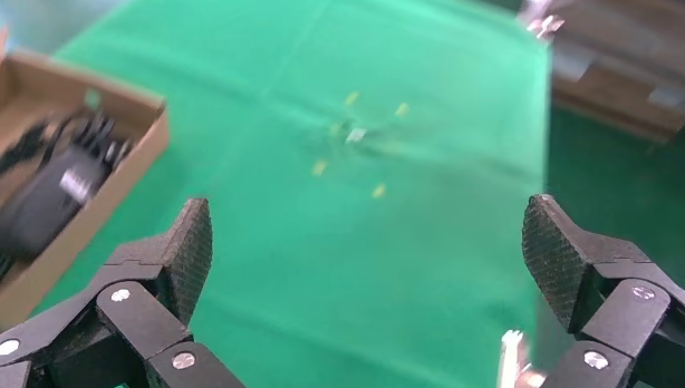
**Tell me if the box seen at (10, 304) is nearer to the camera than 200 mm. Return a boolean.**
false

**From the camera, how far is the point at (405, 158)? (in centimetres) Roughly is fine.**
The point at (405, 158) sits about 54 cm away.

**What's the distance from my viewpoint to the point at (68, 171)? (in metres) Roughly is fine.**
Estimated at 0.41 m.

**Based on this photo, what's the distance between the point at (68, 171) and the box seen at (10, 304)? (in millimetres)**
Approximately 119 mm.

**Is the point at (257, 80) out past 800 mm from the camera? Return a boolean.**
false

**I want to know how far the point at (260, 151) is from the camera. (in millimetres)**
Around 513 mm.

